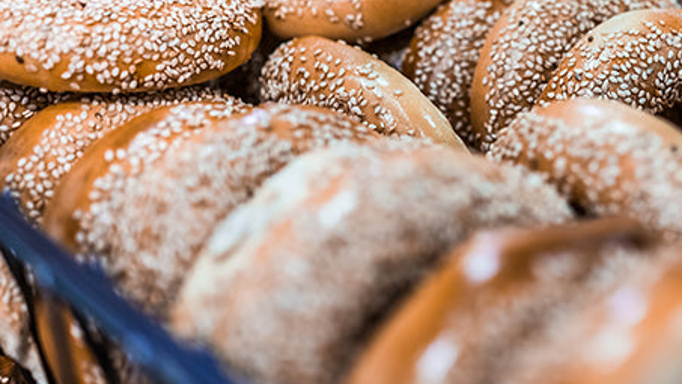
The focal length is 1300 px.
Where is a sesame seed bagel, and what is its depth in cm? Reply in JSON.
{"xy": [179, 185], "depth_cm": 43.6}
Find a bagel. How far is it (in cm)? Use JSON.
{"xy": [631, 170], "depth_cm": 42.5}
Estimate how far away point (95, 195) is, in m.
0.453
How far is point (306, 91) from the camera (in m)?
0.551
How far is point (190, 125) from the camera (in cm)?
46.5
